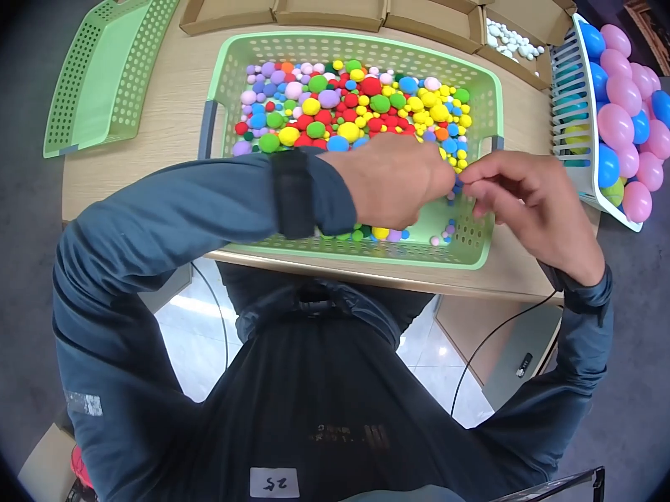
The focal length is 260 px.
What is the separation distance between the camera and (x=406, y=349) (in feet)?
4.07

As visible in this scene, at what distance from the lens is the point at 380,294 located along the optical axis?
1.749ft

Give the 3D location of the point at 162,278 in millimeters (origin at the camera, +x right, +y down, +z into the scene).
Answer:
(-154, 24, 191)

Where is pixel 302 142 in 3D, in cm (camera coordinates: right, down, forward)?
(-3.8, -12.9, 28.3)

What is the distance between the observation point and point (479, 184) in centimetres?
19.7

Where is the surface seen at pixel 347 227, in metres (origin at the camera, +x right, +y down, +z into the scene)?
(0.009, -0.017, 0.185)

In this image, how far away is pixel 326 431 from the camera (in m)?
0.20

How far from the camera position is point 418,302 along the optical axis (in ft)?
1.89

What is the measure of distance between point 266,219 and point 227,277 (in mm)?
463

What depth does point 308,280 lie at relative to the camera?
472mm

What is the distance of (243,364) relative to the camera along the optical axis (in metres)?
0.31

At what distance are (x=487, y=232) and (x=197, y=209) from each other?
0.29 meters

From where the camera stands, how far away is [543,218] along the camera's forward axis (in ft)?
0.49

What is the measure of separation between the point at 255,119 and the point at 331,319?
1.087 ft

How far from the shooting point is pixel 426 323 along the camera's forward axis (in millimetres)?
1219
